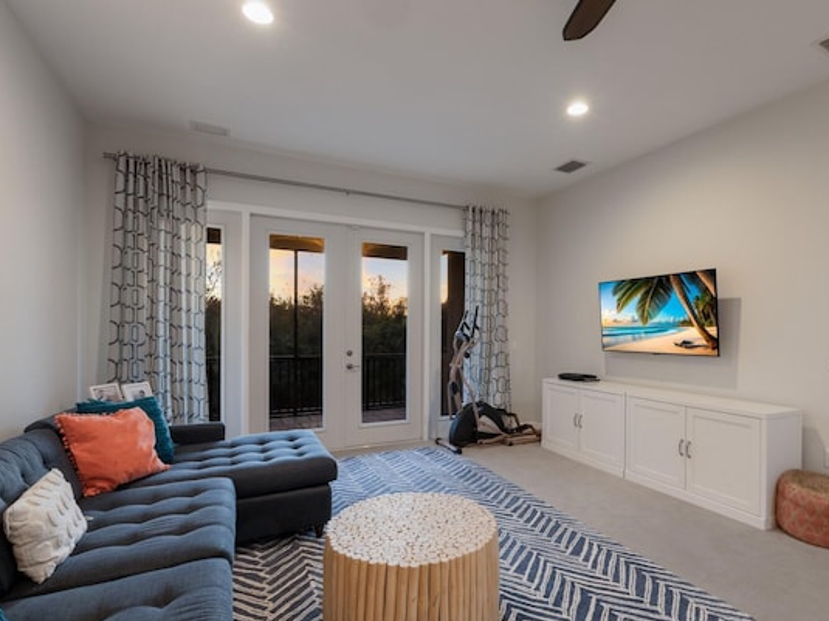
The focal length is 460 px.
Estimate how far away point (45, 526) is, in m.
1.565
